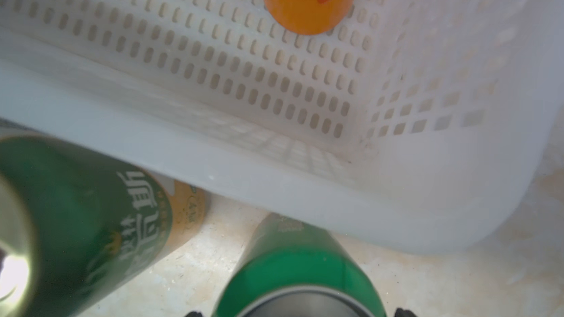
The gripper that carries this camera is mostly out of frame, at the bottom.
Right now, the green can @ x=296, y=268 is 3.3 cm from the gripper tips.
